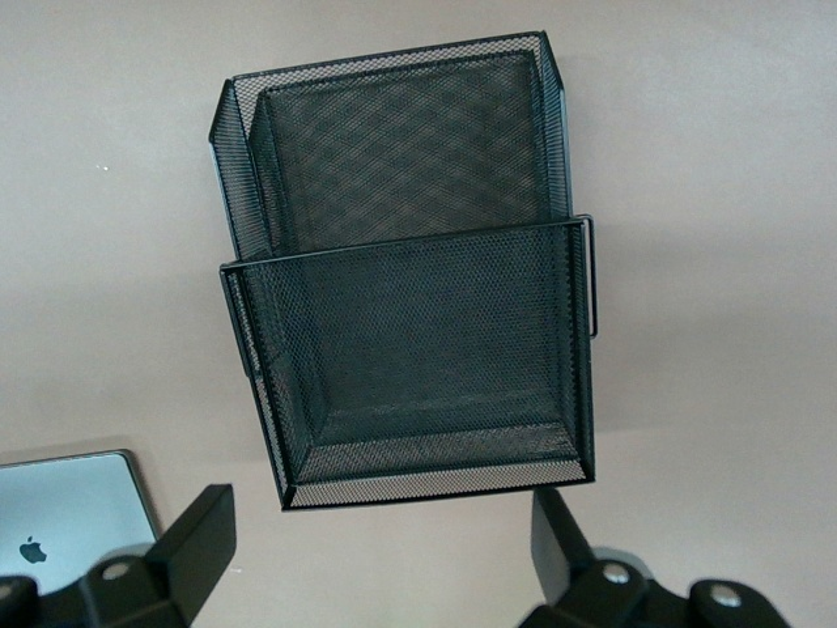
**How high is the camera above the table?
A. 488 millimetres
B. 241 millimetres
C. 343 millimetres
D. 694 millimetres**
A

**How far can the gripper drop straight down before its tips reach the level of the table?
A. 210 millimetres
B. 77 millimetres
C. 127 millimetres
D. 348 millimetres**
D

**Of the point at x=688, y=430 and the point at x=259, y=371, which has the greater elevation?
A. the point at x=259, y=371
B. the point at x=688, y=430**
A

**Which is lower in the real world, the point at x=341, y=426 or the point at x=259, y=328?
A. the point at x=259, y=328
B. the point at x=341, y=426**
B

